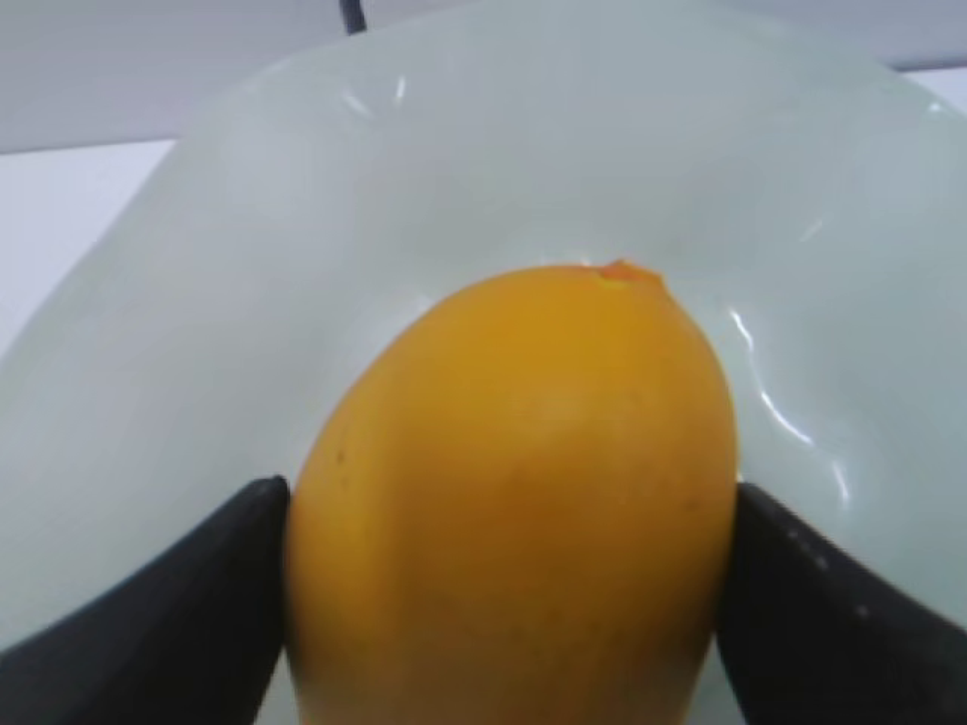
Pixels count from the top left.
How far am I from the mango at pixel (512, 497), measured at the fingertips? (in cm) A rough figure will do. Approximately 4 cm.
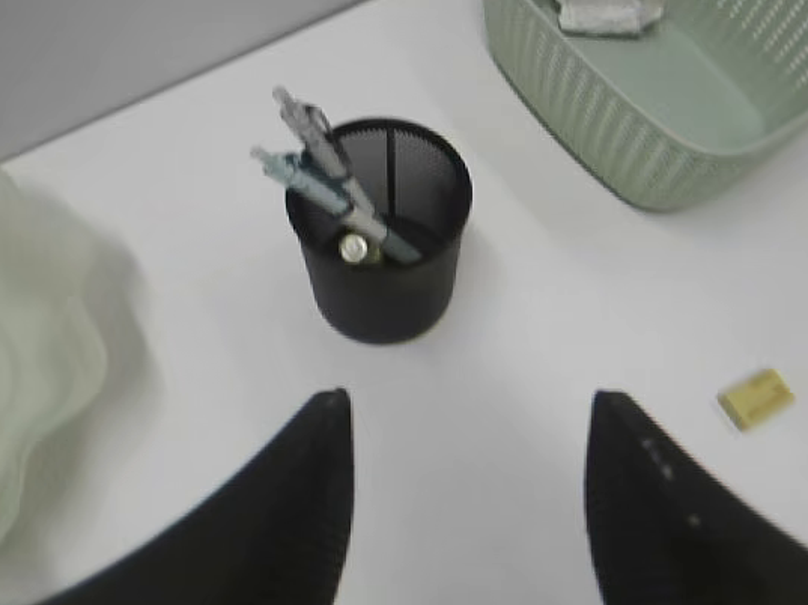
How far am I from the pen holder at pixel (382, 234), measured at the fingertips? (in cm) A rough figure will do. Approximately 20 cm.
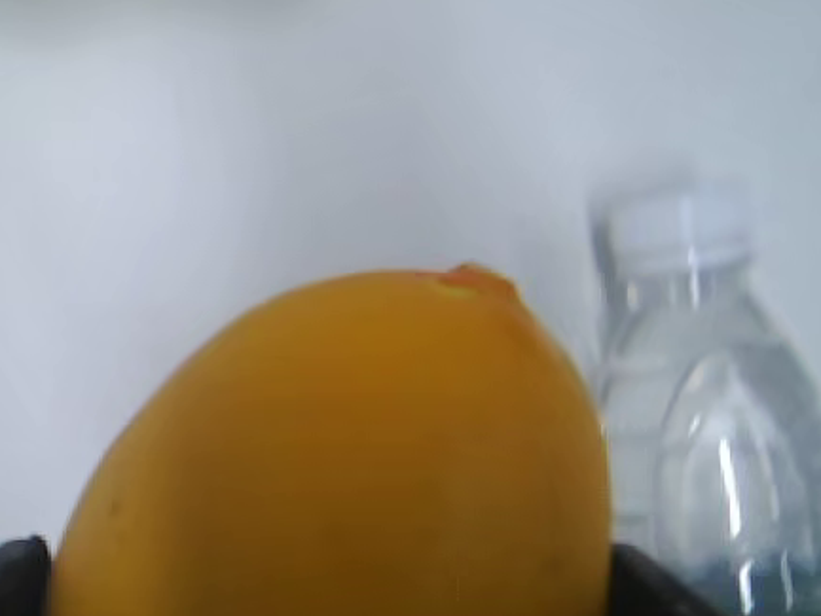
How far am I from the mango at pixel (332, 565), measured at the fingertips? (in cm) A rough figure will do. Approximately 4 cm.
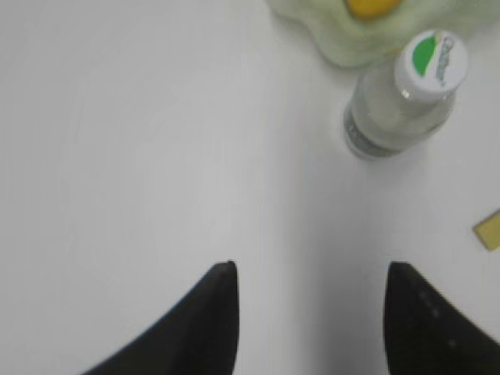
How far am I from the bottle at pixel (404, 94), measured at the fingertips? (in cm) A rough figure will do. Approximately 15 cm.
